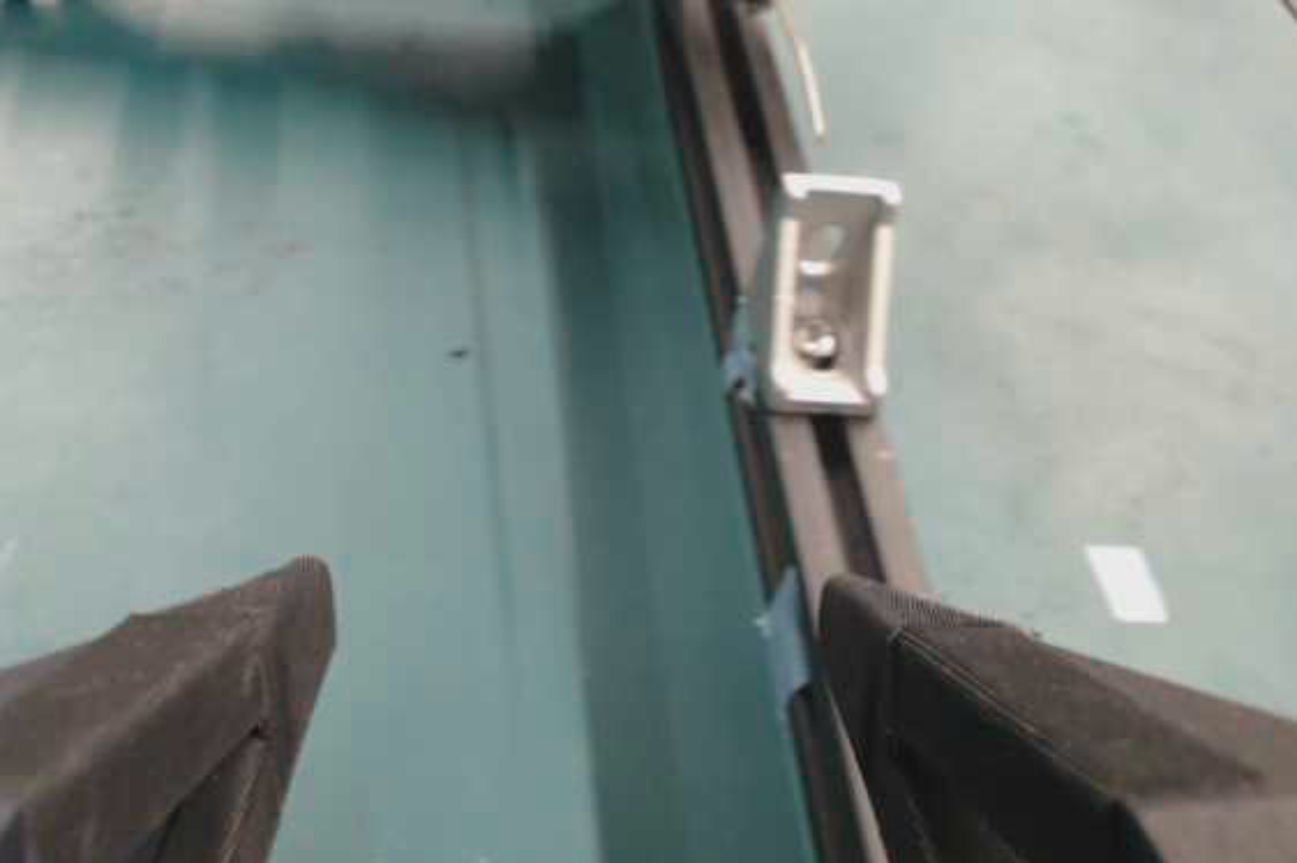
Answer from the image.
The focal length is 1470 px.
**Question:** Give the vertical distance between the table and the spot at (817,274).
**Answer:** Measured up from the table, the spot at (817,274) is at 1.9 inches.

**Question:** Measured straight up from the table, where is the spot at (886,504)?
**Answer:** The spot at (886,504) is 1.4 inches above the table.

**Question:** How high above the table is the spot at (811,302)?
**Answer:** Relative to the table, the height of the spot at (811,302) is 1.7 inches.

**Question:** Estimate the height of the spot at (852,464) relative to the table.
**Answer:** The spot at (852,464) is 1.4 inches above the table.

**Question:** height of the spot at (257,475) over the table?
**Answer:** Relative to the table, the height of the spot at (257,475) is 0.0 inches.

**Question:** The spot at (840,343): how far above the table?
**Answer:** Relative to the table, the height of the spot at (840,343) is 1.6 inches.

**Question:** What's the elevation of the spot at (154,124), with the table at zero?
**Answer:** Measured up from the table, the spot at (154,124) is at 0.0 inches.

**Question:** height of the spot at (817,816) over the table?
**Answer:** Measured up from the table, the spot at (817,816) is at 0.8 inches.

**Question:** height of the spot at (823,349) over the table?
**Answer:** Relative to the table, the height of the spot at (823,349) is 1.6 inches.

